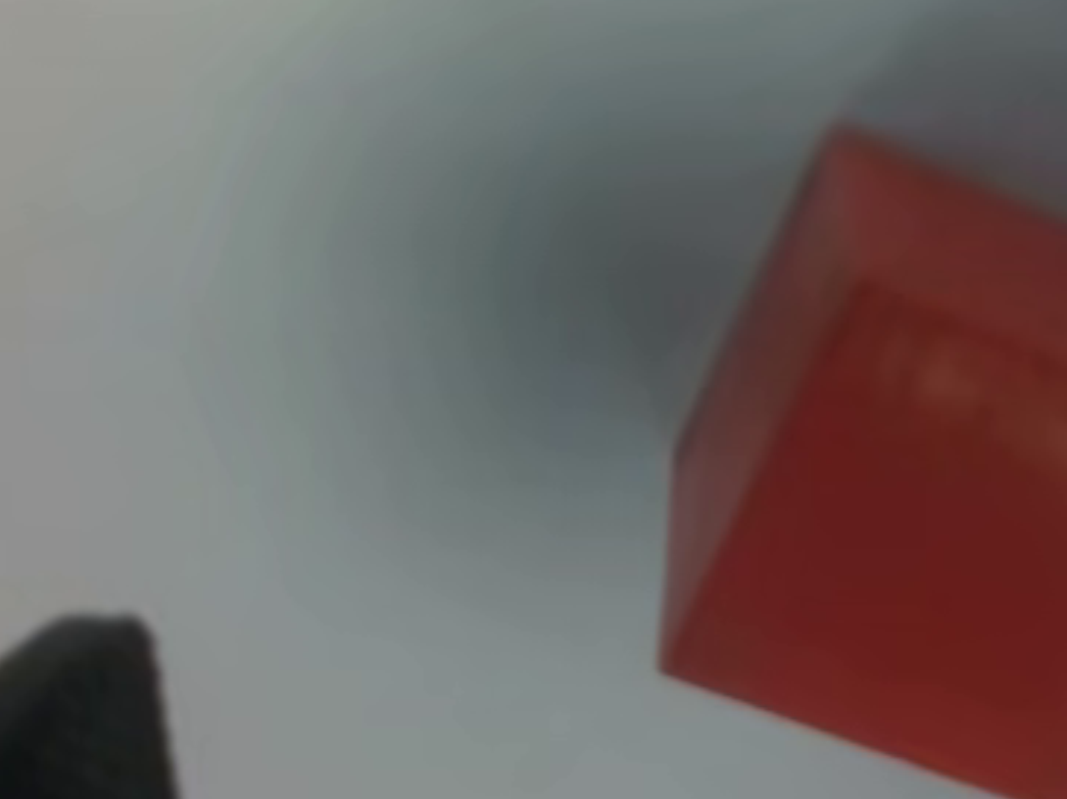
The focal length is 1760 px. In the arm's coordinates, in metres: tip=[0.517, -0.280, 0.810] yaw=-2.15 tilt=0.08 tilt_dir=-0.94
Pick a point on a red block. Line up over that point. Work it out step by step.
Red block: pixel (974, 483)
Where the gripper would land: (781, 556)
Error right in the image ≈ 0.015 m
Error up in the image ≈ 0.006 m
Image right, in the arm's axes = (cos(yaw), sin(yaw)) = (cos(-2.15), sin(-2.15)) = (-0.547, -0.837)
Image up, in the arm's axes = (-sin(yaw), cos(yaw)) = (0.837, -0.547)
Move = error right × image right + error up × image up = 0.015 × (-0.547, -0.837) + 0.006 × (0.837, -0.547) = (-0.003, -0.016) m
Goal = tip + move = (0.517, -0.280) + (-0.003, -0.016) = (0.514, -0.296) m
Length of the move = √((-0.003)² + (-0.016)²) = 0.016 m
Lined up before moving (within 0.02 m)? 0.016 < 0.02, so yes
